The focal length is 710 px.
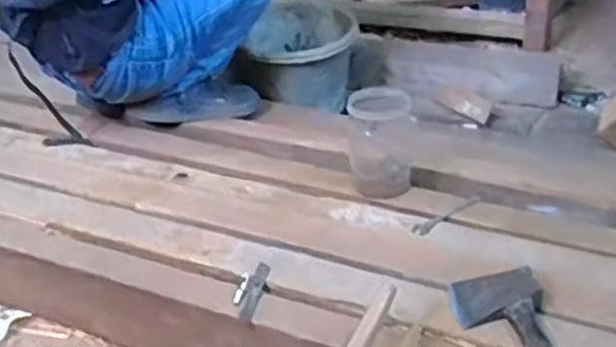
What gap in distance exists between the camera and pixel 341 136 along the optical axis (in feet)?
4.351

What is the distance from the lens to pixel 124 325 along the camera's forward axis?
1.069 metres

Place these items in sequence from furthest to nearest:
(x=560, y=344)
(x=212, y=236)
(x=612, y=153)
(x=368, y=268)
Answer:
(x=612, y=153) → (x=212, y=236) → (x=368, y=268) → (x=560, y=344)

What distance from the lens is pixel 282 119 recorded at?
148.3cm

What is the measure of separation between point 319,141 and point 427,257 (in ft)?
1.381

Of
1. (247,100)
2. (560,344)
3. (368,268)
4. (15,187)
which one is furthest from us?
(247,100)

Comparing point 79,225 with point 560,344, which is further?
point 79,225

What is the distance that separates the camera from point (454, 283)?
3.019 feet

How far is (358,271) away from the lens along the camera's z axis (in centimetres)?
98.3

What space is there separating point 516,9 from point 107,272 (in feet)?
4.814

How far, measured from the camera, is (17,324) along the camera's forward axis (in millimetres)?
1157

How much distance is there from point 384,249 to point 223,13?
60.6 cm

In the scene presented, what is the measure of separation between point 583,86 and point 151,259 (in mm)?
1220

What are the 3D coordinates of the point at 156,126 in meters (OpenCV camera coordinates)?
(-0.317, -0.099, 1.529)

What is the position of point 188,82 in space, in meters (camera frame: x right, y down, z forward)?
(-0.242, -0.185, 1.482)

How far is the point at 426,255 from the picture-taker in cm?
100.1

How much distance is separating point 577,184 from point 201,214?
2.100 feet

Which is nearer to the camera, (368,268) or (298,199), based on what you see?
(368,268)

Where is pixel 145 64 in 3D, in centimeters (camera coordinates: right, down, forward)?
(-29.7, -20.0, 134.5)

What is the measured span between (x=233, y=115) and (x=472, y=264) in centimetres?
75.0

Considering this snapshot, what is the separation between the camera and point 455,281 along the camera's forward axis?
936 millimetres

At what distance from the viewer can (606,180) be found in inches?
47.37
